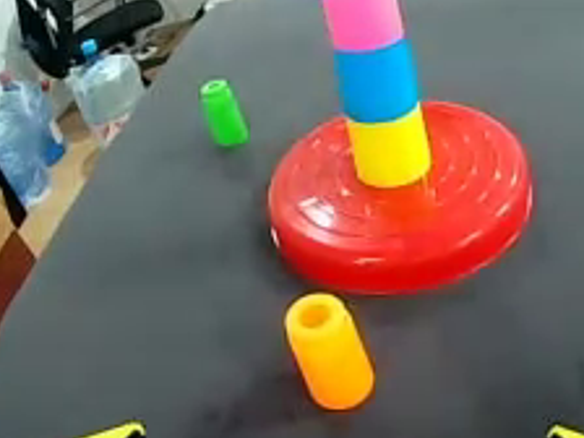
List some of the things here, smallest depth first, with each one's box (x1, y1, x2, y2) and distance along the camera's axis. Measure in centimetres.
1. orange plastic cup: [284, 295, 375, 409]; 23.3 cm
2. red round base: [269, 102, 532, 295]; 32.2 cm

